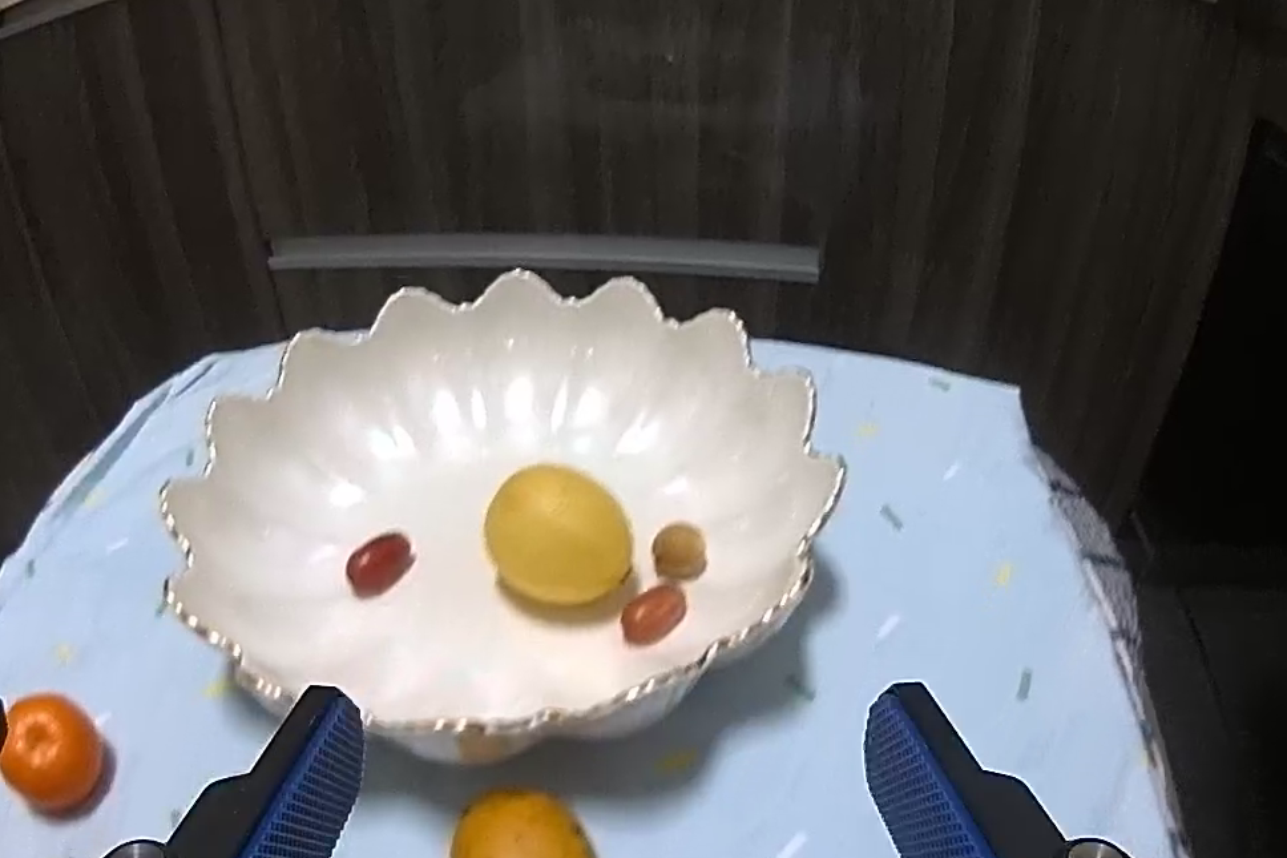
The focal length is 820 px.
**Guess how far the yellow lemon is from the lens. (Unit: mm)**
~316 millimetres

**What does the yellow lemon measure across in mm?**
~58 millimetres

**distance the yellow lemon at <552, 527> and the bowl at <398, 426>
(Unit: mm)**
~147 millimetres

